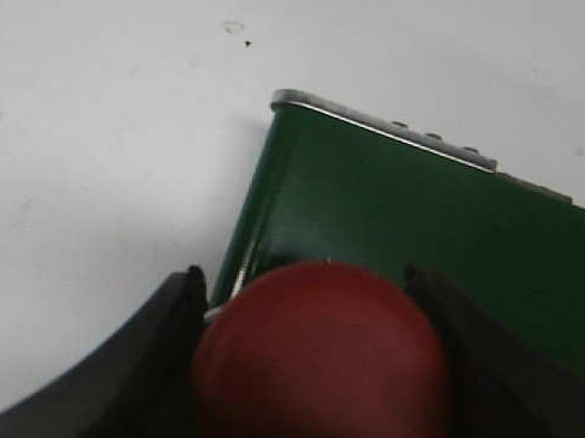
Measured from the camera, the farther of pixel (173, 364) and pixel (57, 341) is pixel (57, 341).
The depth of pixel (366, 354) is 0.094 m.
Between pixel (165, 28) and pixel (509, 436), the greater distance from the camera belongs to pixel (165, 28).
The estimated depth of pixel (189, 39) from the camera is 0.261 m.
Relative to the camera, pixel (141, 161) sits at a depth of 0.253 m.
The straight-line distance between pixel (165, 28) and pixel (189, 39) is 0.011 m.
